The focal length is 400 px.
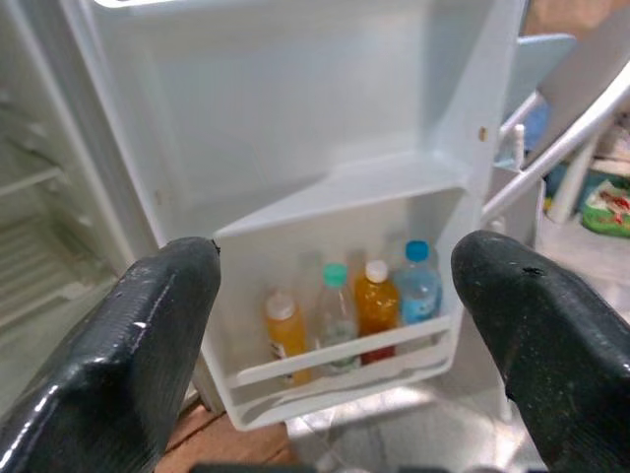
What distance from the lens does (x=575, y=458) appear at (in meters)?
0.063

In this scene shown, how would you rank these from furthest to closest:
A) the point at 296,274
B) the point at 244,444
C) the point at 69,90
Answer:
the point at 244,444 → the point at 296,274 → the point at 69,90

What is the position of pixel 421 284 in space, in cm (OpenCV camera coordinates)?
(15.1, 6.9, 57.4)

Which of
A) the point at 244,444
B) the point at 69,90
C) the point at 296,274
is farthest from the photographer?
the point at 244,444

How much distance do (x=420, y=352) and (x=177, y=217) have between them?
15.86 inches

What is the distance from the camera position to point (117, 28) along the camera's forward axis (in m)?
0.302

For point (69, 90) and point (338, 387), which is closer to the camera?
point (69, 90)

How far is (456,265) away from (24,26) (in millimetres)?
432

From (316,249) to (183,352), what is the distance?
43.8cm

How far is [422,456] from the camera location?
84.1 cm

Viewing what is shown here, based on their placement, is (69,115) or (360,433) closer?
(69,115)

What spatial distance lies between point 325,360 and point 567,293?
20.46 inches

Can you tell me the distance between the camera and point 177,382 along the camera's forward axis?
0.074 metres

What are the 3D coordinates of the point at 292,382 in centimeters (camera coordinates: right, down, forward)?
(-3.5, 21.4, 58.1)

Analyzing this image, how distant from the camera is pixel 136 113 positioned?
34.1cm

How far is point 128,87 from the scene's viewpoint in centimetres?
32.8

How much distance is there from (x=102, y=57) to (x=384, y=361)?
0.507 m

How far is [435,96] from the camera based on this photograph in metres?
0.455

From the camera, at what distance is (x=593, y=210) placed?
1.469 m

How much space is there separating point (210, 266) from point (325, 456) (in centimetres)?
89.7

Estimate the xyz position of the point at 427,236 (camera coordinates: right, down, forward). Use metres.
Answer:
(0.154, 0.000, 0.556)

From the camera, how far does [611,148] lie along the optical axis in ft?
4.388

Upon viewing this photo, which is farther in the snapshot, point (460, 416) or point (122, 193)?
point (460, 416)
